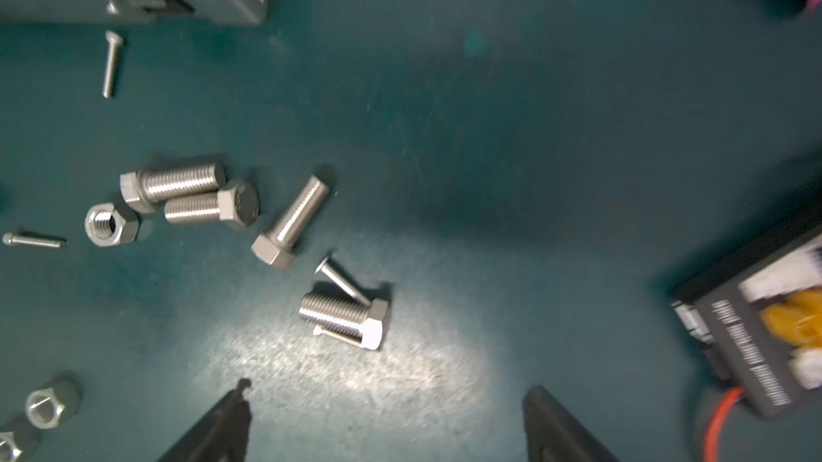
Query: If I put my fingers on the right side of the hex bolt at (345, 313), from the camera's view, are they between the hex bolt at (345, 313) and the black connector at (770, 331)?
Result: Yes.
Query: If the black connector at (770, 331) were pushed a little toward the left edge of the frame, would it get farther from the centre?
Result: No.
